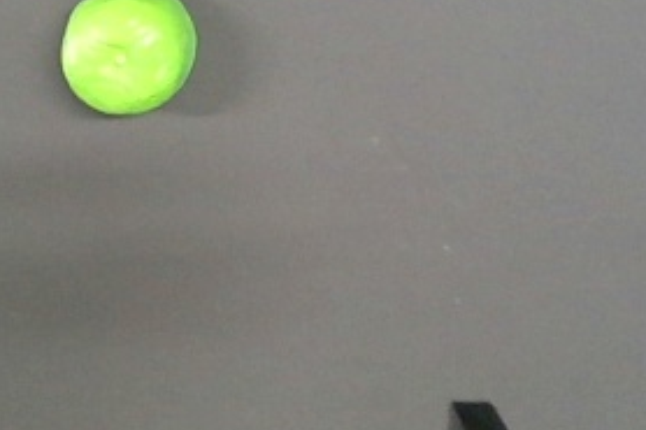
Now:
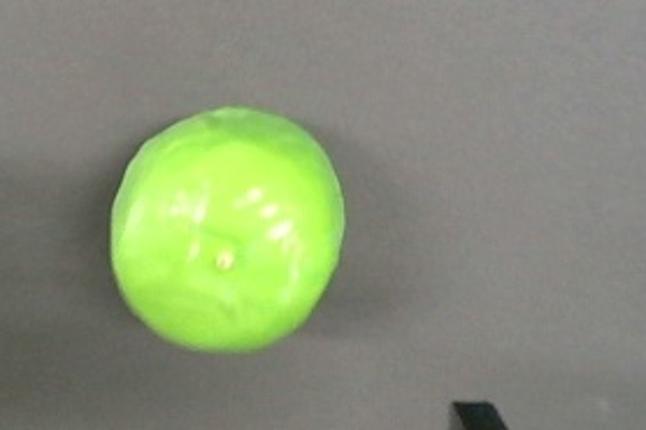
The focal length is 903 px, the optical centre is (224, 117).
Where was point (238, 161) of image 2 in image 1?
[122, 6]
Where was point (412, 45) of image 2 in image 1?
out of view
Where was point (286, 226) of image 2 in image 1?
[152, 37]
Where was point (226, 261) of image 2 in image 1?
[121, 60]
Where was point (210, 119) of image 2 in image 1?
out of view
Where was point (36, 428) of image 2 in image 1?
[40, 188]
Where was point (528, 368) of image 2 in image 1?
[325, 120]
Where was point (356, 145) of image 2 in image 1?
out of view
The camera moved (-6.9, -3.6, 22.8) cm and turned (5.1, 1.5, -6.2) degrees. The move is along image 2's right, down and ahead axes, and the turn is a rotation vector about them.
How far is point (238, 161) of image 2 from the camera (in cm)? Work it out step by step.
Match in image 1: (122, 6)
Lens distortion: small
With the camera's turn undone = (122, 6) rotated by (-5.1, -1.5, 6.2) degrees = (107, 75)
Shift in x = 107 - 238 = -131 px
Pixels from centre = 107 - 224 = -117 px
Depth = (focal length * move right - pixels from centre * move ahead) / shift = (903 * (-6.9) - (-117) * 22.8) / (-131) = (-6230.7 - (-2667.6)) / (-131) = -3563.1 / (-131) = 27.2 cm
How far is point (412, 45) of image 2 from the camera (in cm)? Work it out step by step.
Match in image 1: out of view, so can't triangulate
Depth: about 31.9 cm
